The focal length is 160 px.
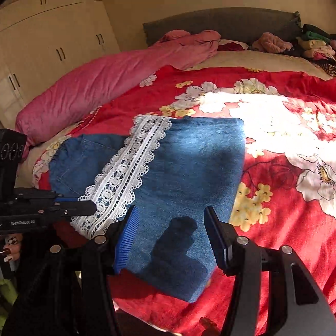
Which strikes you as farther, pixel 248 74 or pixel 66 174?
pixel 248 74

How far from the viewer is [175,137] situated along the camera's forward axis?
223 millimetres

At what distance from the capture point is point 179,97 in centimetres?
38.3

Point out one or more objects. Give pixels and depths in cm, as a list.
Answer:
- folded denim (187, 180): 18.1 cm
- pink duvet (100, 85): 52.8 cm

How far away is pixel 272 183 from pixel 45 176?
0.456m

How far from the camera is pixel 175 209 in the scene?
16.5cm

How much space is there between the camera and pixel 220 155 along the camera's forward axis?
18.8cm

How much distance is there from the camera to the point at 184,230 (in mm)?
147

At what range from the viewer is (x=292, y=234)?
0.113 meters

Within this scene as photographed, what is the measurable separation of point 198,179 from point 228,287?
0.396 feet

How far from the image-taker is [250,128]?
0.767 ft

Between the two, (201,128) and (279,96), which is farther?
(279,96)

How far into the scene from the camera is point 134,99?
448 millimetres

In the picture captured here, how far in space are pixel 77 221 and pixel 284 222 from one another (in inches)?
9.43

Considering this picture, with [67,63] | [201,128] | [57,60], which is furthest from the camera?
[67,63]

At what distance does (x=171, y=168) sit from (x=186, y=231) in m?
0.081

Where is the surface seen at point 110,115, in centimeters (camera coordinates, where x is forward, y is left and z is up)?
(44.4, 17.6, 16.0)

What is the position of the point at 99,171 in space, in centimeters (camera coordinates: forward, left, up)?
(24.6, 11.4, -0.6)
